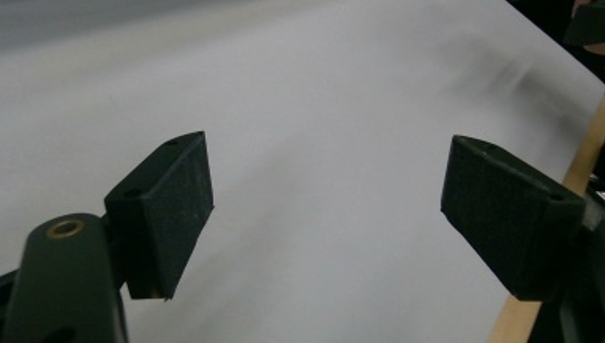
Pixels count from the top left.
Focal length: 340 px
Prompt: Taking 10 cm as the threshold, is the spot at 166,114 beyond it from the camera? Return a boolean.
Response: true

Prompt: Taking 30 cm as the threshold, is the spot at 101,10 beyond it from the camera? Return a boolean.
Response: false

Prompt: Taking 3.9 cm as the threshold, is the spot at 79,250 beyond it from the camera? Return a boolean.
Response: true

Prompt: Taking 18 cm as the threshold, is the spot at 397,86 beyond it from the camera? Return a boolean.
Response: true

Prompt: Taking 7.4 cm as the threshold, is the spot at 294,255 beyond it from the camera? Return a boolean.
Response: true

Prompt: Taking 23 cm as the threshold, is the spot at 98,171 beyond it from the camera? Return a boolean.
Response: false

